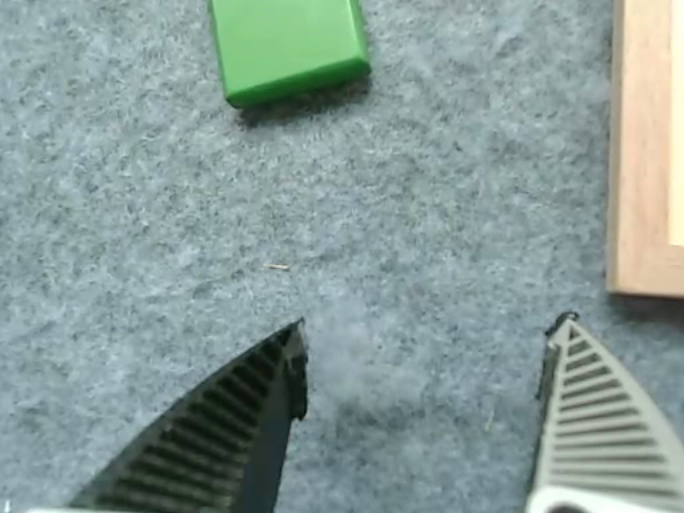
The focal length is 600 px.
The camera sees the spot at (x=532, y=269) at a depth of 0.13 m.
From the lens, the green square at (x=287, y=16) is about 0.14 m away.
Along the optical axis, the spot at (x=118, y=365) lies beyond the tray at (x=636, y=131) by 0.03 m.
